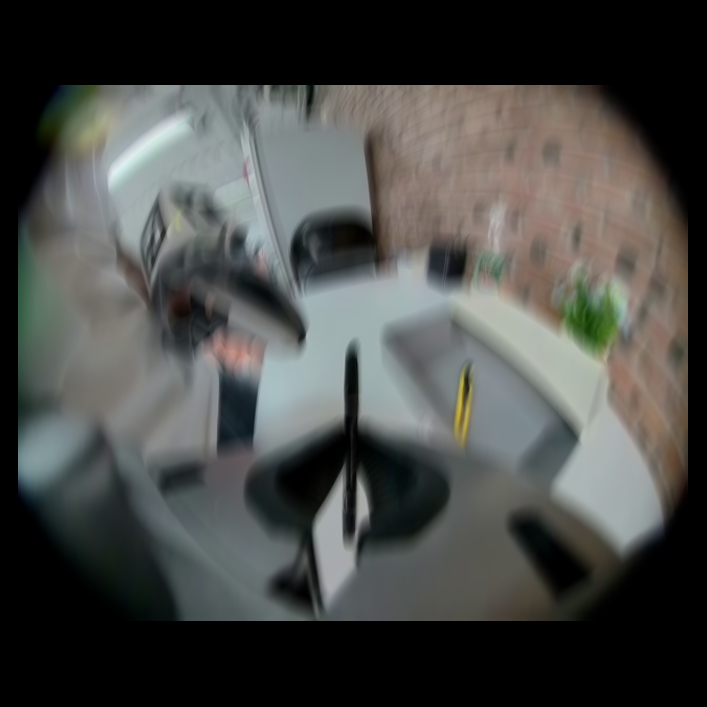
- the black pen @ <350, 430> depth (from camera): 0.107 m.
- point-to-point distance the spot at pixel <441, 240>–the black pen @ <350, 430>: 0.655 m.
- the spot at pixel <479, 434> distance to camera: 0.137 m.
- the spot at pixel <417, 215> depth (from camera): 0.508 m.
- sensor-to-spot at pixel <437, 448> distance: 0.065 m.
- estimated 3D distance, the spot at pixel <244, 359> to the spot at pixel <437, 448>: 1.127 m.
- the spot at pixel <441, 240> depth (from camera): 0.461 m.
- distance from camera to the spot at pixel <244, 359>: 0.907 m.
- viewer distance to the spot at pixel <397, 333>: 0.214 m.
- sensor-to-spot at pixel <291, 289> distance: 0.794 m.
